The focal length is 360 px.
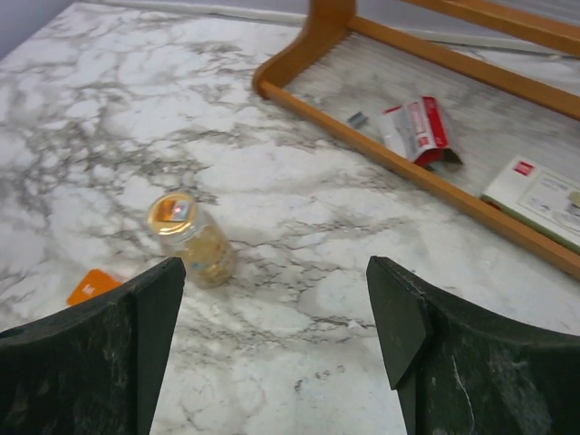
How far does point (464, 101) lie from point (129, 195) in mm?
398

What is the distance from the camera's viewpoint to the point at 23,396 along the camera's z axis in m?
0.059

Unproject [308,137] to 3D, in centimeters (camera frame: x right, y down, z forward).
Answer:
(2.0, -9.5, 41.4)

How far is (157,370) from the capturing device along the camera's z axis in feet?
0.385

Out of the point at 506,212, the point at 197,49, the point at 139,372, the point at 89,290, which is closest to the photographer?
the point at 139,372

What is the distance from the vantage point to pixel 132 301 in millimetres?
99

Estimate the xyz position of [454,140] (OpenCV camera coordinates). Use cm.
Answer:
(16.5, -8.0, 35.9)

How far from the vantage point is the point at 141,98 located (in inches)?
19.74

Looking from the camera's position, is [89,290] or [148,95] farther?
[148,95]

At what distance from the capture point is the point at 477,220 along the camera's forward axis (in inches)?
12.91

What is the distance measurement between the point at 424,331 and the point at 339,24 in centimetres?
48.7

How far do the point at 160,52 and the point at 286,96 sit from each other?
275 mm

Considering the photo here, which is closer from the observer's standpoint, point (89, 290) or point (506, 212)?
point (506, 212)

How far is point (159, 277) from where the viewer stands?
11.8 centimetres

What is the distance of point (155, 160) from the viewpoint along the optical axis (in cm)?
43.1

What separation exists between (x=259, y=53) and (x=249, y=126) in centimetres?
14.8

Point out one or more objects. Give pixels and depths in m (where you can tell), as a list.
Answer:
- flat white carton (542,196): 0.289 m
- small clear cylindrical jar (193,238)
- crumpled red-and-white packet (416,127): 0.343 m

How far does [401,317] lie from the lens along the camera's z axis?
0.107m
